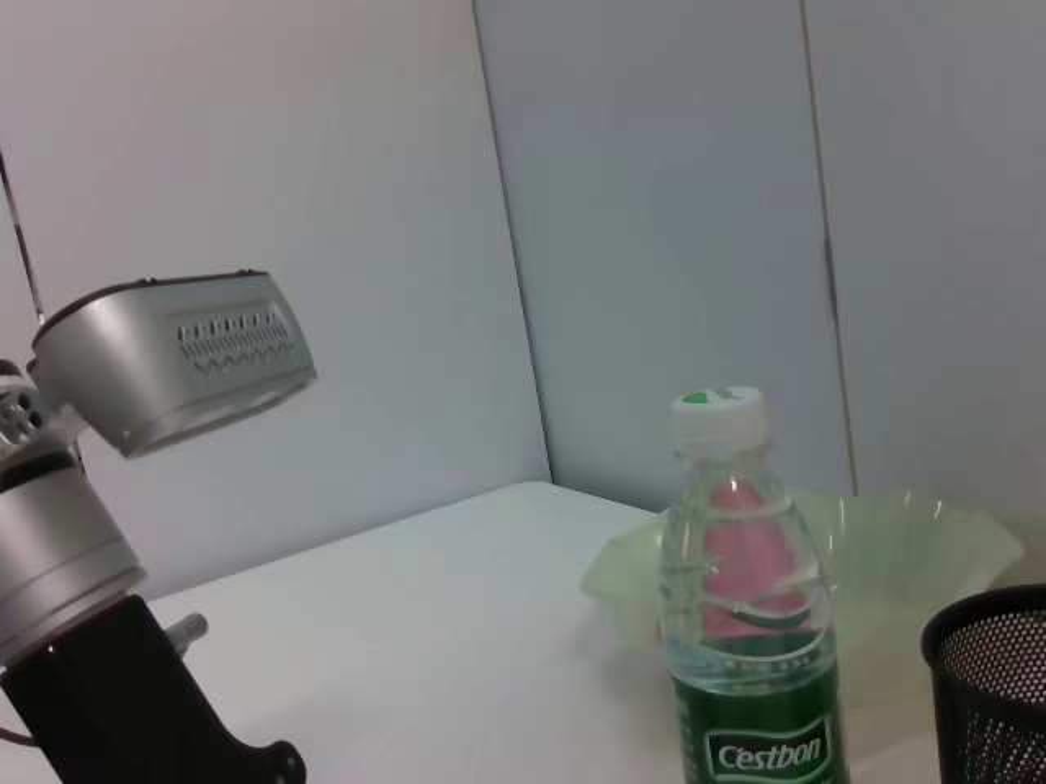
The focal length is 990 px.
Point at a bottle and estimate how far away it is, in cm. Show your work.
Location: (752, 655)
Edges: (663, 597), (827, 582)
Size in the image = sqrt((827 - 663)^2 + (597 - 582)^2) = 165 px
True size ≈ 5.7 cm
Distance from the camera = focal length * true size / size in the image = 990 * 5.7 / 165 = 34.2 cm
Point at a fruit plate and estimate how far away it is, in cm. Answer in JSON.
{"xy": [916, 541], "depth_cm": 56.5}
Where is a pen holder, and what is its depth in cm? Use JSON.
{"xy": [989, 670], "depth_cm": 32.8}
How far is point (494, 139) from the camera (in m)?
0.936
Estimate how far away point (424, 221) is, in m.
0.909
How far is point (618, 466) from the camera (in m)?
0.899
